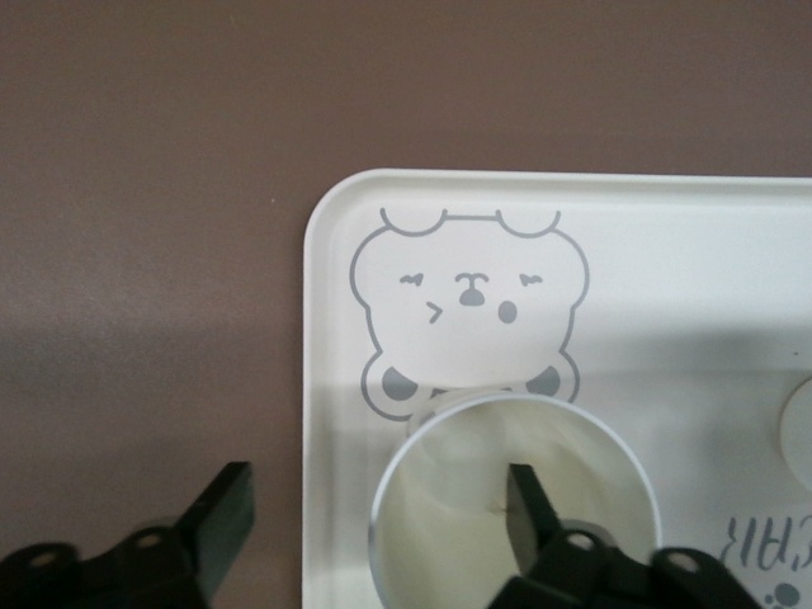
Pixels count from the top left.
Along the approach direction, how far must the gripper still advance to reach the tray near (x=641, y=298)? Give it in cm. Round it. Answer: 6 cm
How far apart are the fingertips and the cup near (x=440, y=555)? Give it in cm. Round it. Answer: 5 cm
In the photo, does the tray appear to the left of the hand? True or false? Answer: false
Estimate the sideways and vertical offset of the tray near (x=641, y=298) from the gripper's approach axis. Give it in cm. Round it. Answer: 11 cm to the right, 6 cm up
